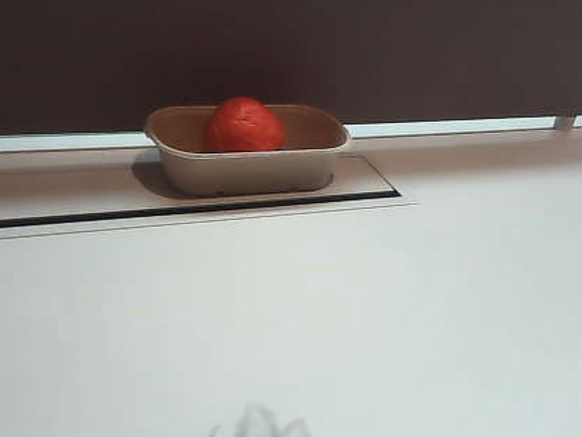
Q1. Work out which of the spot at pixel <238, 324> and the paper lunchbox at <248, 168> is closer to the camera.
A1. spot at pixel <238, 324>

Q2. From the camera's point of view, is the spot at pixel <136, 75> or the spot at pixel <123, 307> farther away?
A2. spot at pixel <136, 75>

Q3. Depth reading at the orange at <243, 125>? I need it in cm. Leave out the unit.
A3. 55.2

